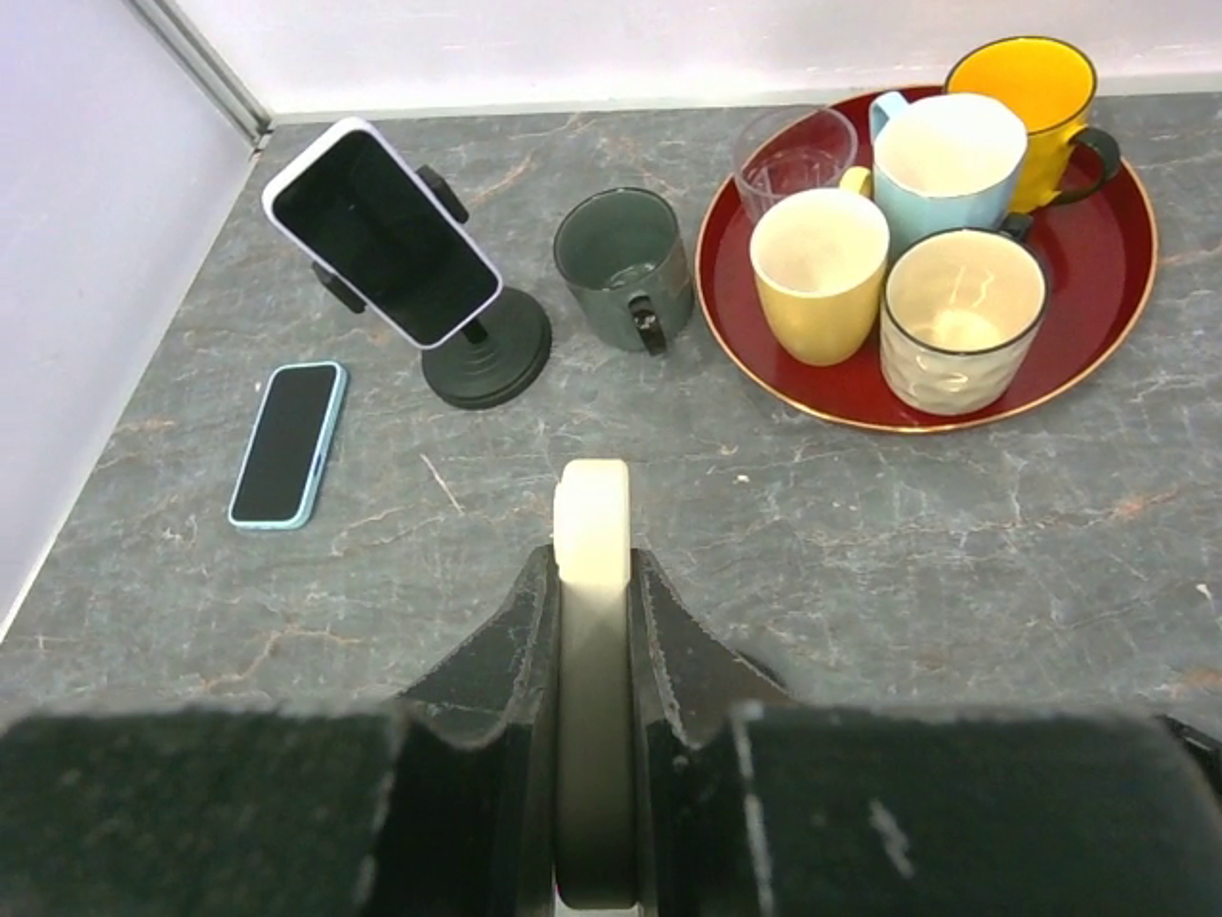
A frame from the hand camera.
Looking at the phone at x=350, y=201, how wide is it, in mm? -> Something like 73 millimetres.
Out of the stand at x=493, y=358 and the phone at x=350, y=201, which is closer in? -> I'd say the phone.
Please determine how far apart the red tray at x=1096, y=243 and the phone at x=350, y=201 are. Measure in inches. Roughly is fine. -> Around 19 inches, point to point.
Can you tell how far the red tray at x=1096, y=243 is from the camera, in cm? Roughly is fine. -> The depth is 51 centimetres.
